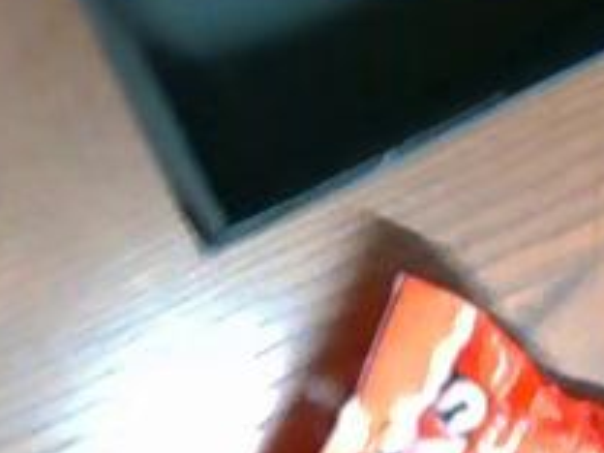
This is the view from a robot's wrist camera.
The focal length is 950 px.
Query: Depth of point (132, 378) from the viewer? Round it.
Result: 0.29 m.
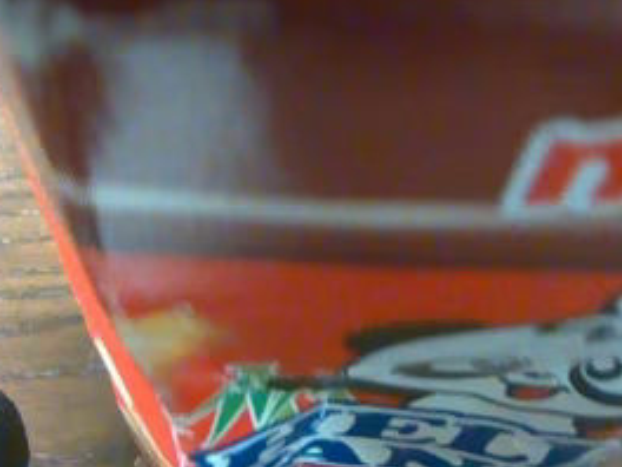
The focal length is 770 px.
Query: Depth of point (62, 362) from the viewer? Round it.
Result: 0.16 m.
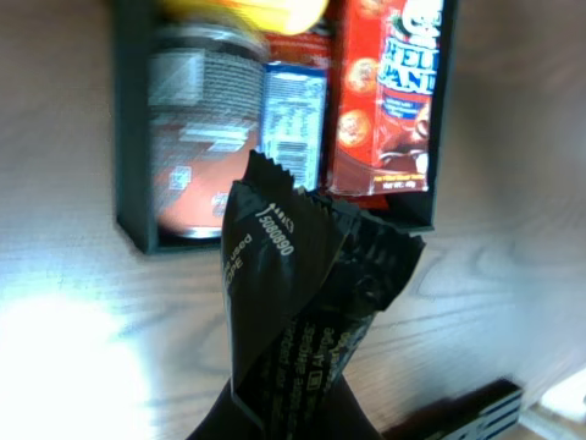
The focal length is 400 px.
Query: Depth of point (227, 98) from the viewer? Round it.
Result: 0.19 m.
